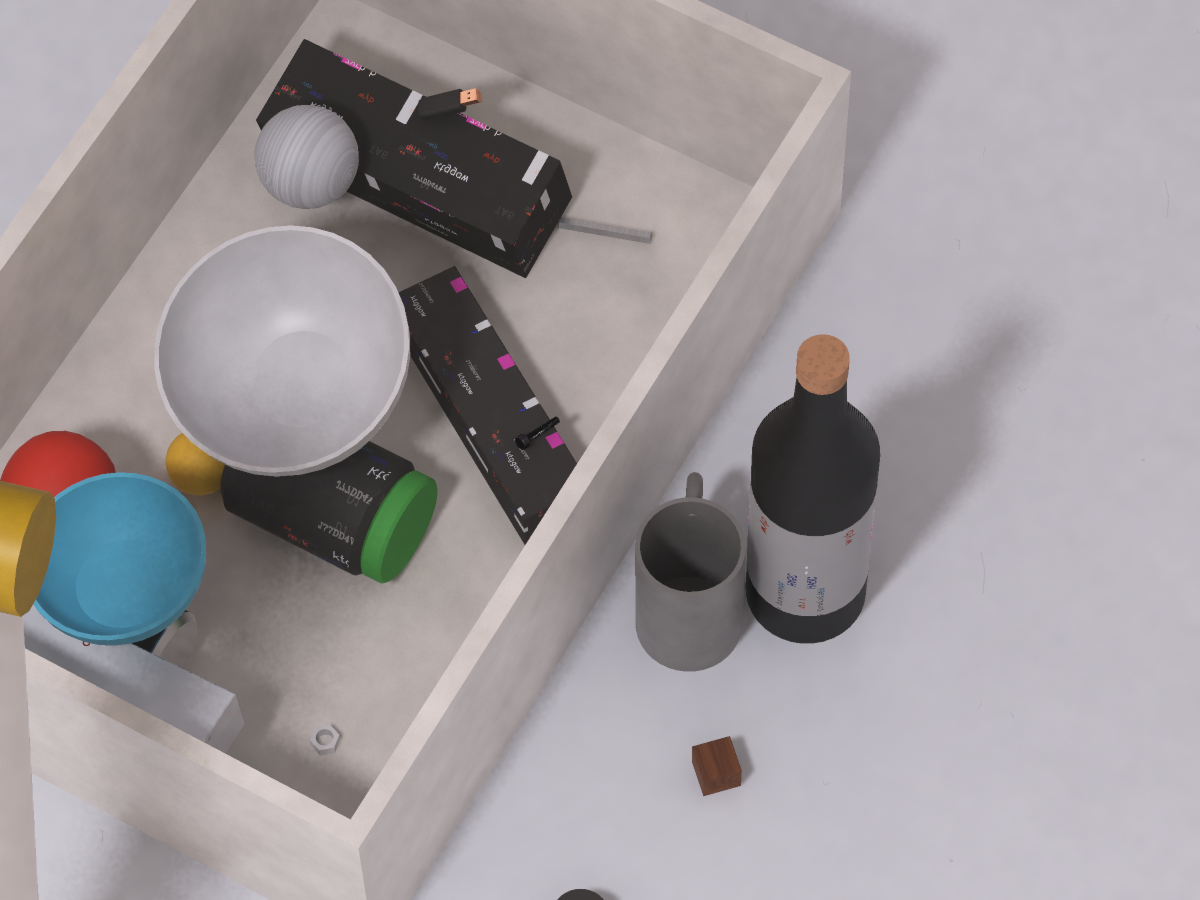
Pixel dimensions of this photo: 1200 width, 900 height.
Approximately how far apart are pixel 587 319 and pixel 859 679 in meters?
0.308

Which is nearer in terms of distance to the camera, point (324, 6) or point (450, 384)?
point (450, 384)

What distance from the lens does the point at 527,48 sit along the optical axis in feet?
9.253

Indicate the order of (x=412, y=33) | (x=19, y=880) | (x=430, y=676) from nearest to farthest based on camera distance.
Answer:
1. (x=19, y=880)
2. (x=430, y=676)
3. (x=412, y=33)

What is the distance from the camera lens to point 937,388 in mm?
2747

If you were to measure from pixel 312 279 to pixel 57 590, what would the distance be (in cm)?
25.6

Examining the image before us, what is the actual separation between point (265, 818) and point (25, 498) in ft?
1.454

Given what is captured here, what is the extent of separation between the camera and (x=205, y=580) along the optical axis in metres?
2.684

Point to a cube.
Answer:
[716, 766]

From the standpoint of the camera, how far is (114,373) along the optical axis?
275.4cm

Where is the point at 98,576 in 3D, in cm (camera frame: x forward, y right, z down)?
(257.4, -30.4, 7.7)

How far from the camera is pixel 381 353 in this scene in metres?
2.633

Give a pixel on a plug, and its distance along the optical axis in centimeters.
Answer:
(447, 103), 273.8 centimeters

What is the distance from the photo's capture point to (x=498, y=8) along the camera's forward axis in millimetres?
2797

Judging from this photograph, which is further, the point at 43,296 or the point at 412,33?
the point at 412,33

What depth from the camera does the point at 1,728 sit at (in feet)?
7.091

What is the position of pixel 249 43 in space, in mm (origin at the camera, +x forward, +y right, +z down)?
(2806, -231, -268)

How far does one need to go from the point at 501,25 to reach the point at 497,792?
20.84 inches

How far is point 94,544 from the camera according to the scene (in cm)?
258.2
